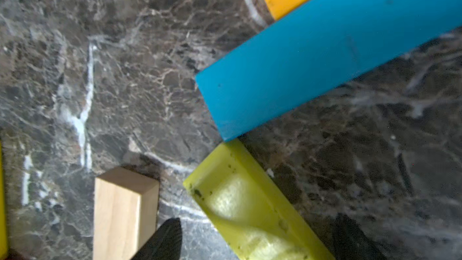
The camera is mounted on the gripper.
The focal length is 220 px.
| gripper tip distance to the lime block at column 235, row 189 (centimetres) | 2.0 |
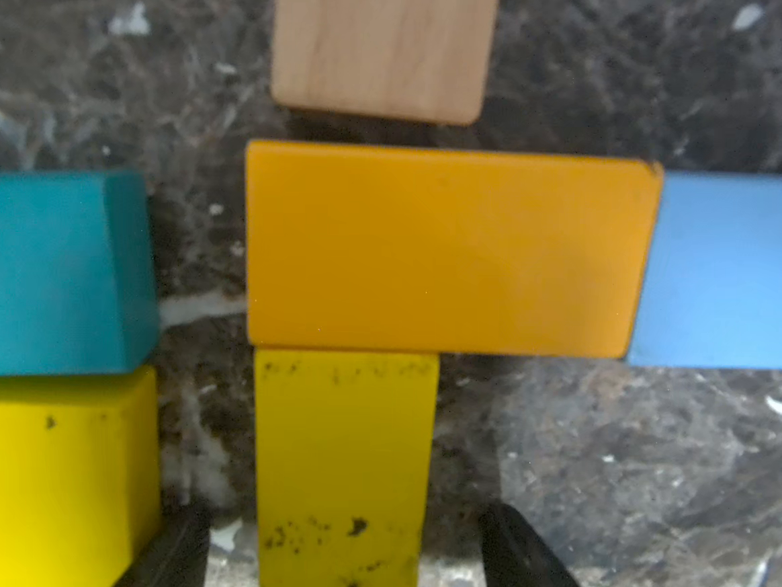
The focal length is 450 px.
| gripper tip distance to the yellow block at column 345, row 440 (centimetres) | 3.0 |
